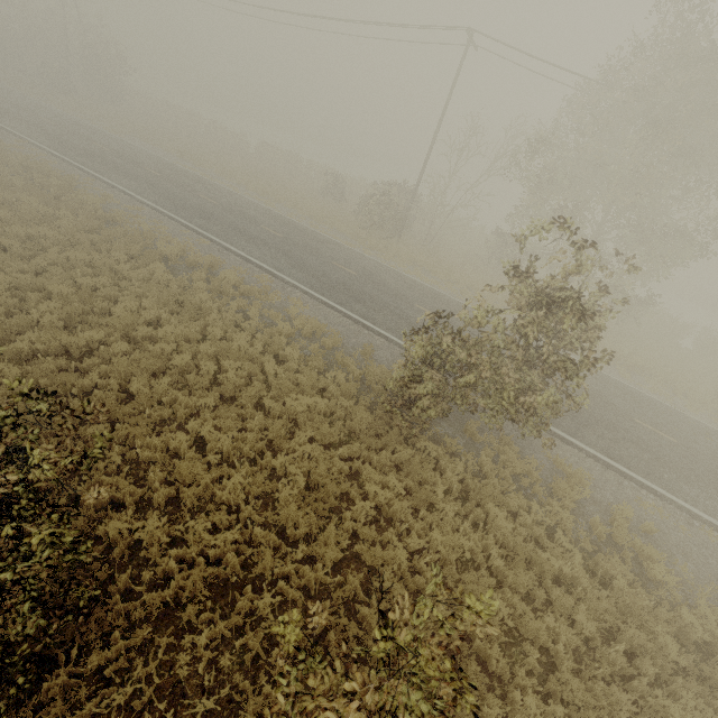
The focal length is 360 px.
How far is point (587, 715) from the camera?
5934mm

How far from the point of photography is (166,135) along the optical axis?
1282 inches

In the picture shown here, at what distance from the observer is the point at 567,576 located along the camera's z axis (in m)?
7.95

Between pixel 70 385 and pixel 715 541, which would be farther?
pixel 715 541

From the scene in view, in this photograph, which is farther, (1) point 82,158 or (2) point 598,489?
(1) point 82,158

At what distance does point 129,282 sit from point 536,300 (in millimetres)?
12527

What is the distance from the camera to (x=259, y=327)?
491 inches

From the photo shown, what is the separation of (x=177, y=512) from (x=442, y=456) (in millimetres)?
6389

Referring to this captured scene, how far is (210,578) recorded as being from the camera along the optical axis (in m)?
5.99

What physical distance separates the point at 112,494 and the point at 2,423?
3999 millimetres

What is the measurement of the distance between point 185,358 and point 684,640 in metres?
13.2

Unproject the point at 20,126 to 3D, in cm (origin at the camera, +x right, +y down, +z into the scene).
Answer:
(-2166, -1490, 2298)

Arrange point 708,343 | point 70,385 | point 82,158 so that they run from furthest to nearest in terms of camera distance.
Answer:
point 708,343 → point 82,158 → point 70,385

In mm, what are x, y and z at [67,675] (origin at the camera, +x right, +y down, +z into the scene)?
(-3880, 4224, 4785)

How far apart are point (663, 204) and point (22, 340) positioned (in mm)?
27747

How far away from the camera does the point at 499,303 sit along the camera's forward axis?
21359 mm

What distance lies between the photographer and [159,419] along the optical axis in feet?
27.9

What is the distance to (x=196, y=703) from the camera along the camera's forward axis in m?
4.72

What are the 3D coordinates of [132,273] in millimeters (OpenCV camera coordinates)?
(-8004, -3039, 12711)

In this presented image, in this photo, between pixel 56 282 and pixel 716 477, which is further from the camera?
pixel 716 477

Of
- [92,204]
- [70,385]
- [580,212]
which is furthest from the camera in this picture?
[580,212]

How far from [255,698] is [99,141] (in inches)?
1284
